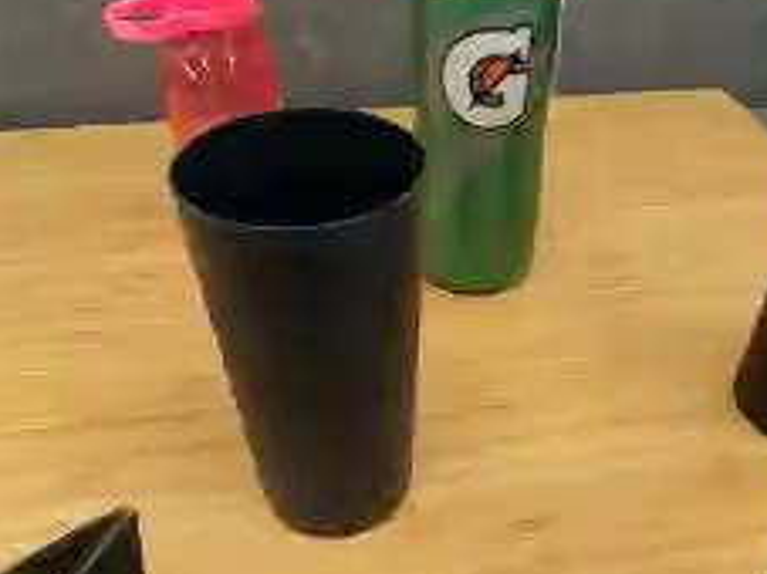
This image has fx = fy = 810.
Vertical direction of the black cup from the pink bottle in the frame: down
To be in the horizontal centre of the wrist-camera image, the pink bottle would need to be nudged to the right.
